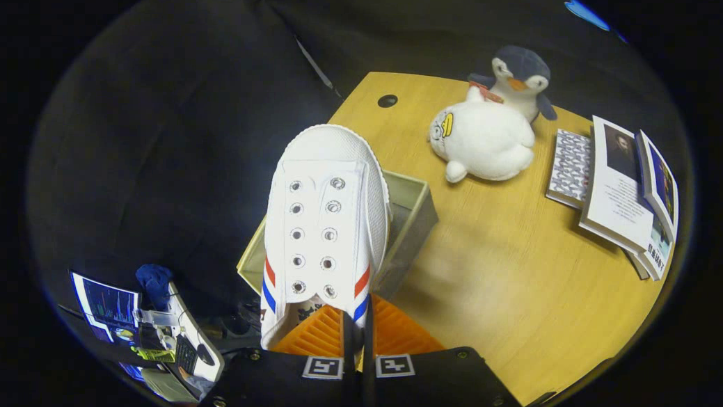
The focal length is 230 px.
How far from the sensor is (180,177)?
0.648 metres

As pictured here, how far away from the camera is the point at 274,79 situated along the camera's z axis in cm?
74.0

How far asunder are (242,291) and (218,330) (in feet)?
1.631

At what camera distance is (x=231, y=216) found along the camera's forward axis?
2.938 feet

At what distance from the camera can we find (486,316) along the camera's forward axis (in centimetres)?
29.4

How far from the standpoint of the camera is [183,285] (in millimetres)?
795

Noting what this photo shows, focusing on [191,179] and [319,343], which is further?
[191,179]

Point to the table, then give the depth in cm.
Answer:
(519,280), 29.3 cm

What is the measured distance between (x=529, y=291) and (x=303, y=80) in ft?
3.587

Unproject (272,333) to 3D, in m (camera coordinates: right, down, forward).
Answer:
(-0.052, 0.087, 0.105)

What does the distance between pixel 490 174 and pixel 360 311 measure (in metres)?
0.329

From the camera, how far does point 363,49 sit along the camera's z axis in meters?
0.609

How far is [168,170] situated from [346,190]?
84.0 cm

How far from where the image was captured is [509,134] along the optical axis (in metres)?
0.288

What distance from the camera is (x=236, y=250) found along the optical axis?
38.67 inches

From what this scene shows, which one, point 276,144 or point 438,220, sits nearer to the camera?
point 438,220

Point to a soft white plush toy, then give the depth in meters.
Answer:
[483, 142], 0.308 meters

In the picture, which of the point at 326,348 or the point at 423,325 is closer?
the point at 326,348

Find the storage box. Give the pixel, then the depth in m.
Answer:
(412, 215), 0.240 m

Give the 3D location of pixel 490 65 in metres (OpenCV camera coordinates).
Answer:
(0.336, -0.413, 0.416)

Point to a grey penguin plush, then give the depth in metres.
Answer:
[521, 78], 0.234 metres
